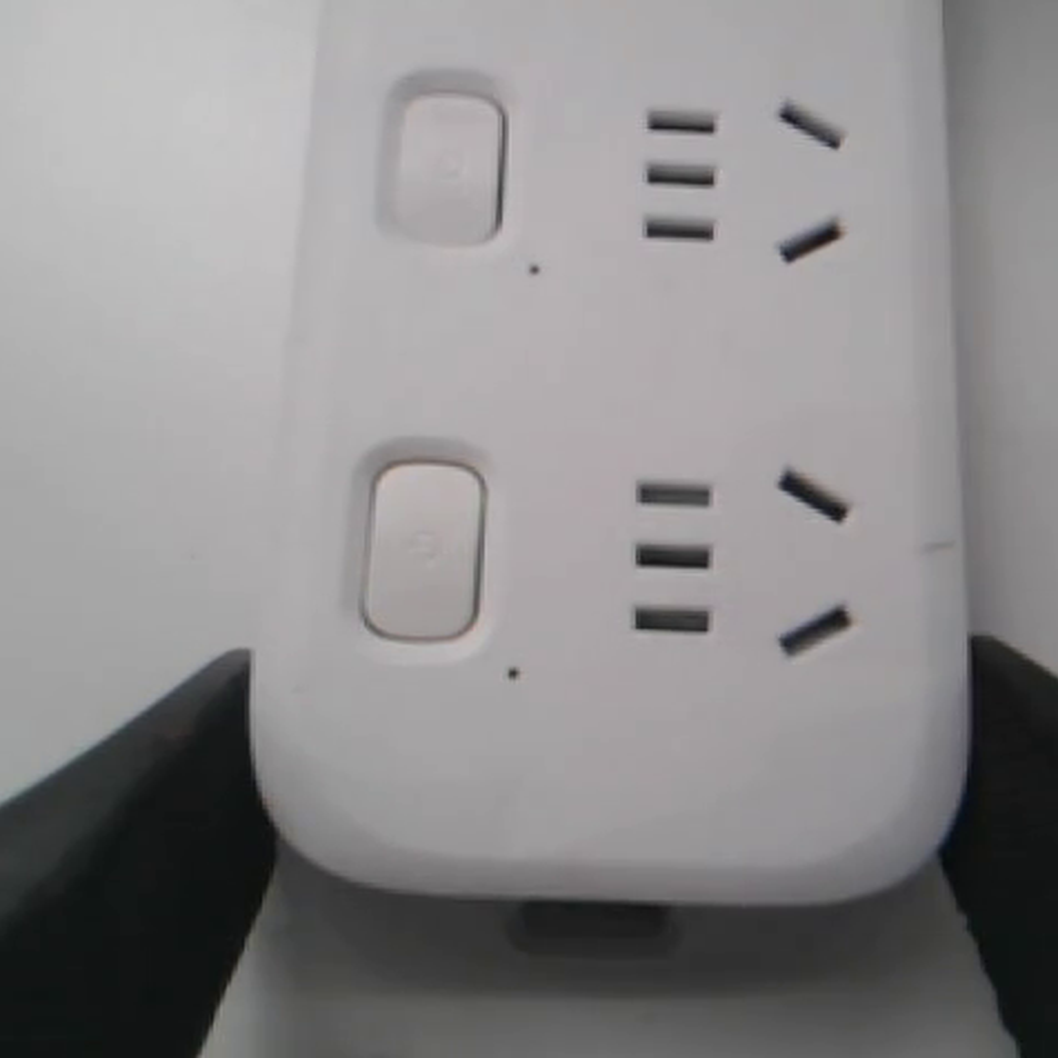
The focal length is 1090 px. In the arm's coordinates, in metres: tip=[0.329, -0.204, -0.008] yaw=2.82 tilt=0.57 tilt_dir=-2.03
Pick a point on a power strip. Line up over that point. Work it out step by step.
Power strip: pixel (603, 434)
Where the gripper would land: (610, 767)
Gap right in the picture ≈ -0.002 m
Gap up in the picture ≈ 0.032 m
Picture right, in the arm's axes = (cos(yaw), sin(yaw)) = (cos(2.82), sin(2.82)) = (-0.949, 0.316)
Picture up, in the arm's axes = (-sin(yaw), cos(yaw)) = (-0.316, -0.949)
Move = gap right × picture right + gap up × picture up = -0.002 × (-0.949, 0.316) + 0.032 × (-0.316, -0.949) = (-0.008, -0.031) m
New position = tip + move = (0.329, -0.204) + (-0.008, -0.031) = (0.321, -0.235) m
Length of the move = √((-0.008)² + (-0.031)²) = 0.032 m
Already lined up (within 0.02 m)? 0.032 ≥ 0.02, so no
